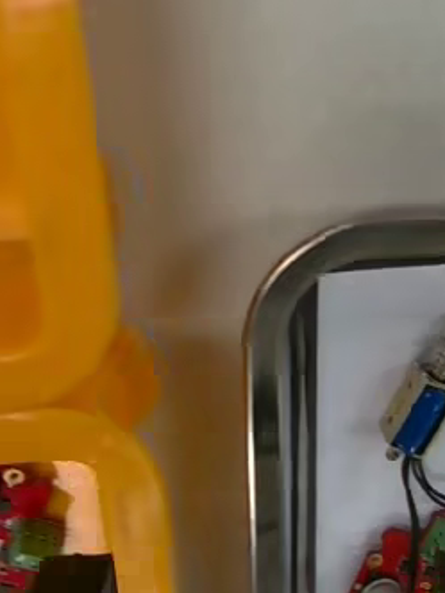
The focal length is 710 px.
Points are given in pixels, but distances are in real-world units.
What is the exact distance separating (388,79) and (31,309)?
0.404 ft

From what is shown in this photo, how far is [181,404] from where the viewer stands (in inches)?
9.95

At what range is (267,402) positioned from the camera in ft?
0.715

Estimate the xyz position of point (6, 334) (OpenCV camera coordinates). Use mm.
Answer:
(-51, 9, 172)

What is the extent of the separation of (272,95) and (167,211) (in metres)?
0.049

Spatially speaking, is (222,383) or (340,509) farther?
(340,509)

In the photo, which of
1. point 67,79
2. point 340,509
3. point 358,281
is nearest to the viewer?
point 67,79

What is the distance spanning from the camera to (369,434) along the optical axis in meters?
0.257

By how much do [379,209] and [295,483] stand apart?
10.5 centimetres

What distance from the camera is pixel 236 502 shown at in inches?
10.67

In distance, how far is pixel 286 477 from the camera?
0.235 meters

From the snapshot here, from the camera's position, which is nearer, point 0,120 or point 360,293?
point 0,120

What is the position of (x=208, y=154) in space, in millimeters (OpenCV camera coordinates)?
(-4, -44, 216)

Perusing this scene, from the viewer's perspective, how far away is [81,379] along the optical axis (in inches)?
6.56

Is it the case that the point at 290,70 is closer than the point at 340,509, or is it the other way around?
the point at 290,70

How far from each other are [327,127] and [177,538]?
16.6 centimetres

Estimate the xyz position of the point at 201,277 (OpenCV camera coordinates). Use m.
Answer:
(-0.007, -0.006, 0.233)

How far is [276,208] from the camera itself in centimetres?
22.3

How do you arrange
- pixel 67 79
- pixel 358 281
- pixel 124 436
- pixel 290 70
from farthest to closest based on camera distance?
pixel 358 281 > pixel 290 70 > pixel 124 436 > pixel 67 79

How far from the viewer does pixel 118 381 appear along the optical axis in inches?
7.84

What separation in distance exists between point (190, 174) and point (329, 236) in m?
0.051

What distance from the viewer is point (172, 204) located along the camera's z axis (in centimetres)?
22.2

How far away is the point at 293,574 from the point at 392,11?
0.672ft
